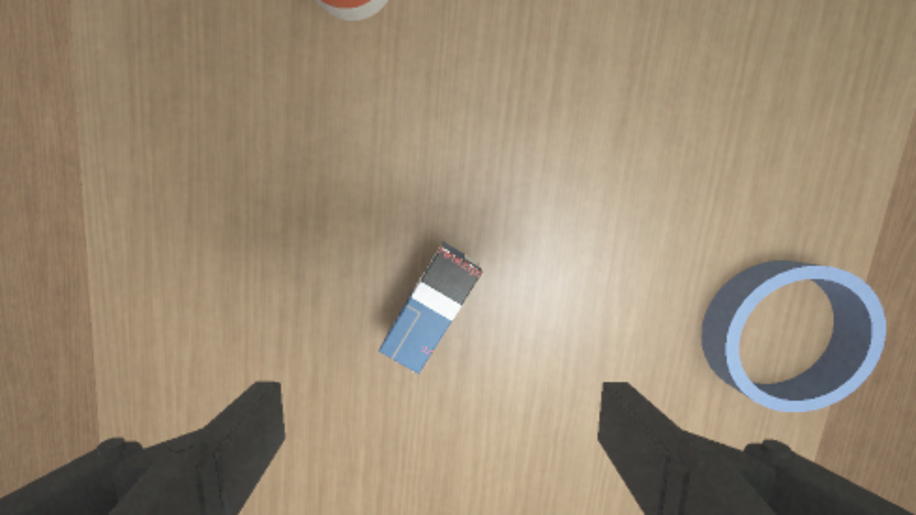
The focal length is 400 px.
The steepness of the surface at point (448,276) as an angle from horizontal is 0 deg.
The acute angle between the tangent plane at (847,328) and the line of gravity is 0 deg.
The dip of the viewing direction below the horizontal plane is 83 deg.
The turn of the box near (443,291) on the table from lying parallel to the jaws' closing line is 59 deg.
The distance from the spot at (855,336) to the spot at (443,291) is 10 in.
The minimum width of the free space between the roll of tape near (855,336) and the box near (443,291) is 6 in.
